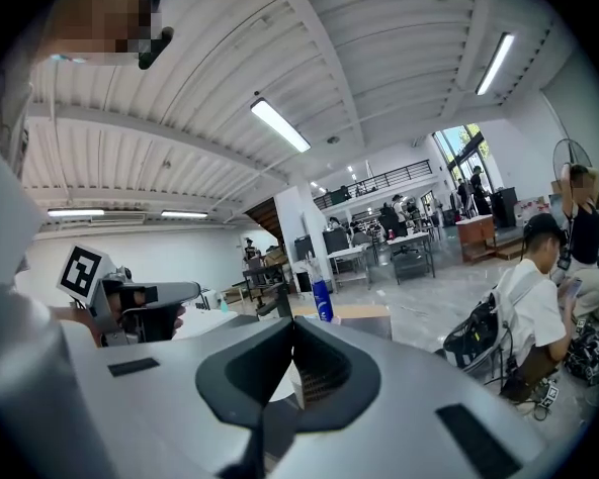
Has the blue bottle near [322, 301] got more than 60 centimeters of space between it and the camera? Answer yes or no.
no
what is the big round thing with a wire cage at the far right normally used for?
blowing air to cool people
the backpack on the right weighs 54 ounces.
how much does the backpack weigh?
the backpack weighs 54 ounces.
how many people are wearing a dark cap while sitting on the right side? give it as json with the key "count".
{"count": 1}
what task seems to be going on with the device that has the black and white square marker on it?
someone operating a hand-held gripper
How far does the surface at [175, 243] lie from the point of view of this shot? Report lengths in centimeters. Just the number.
360
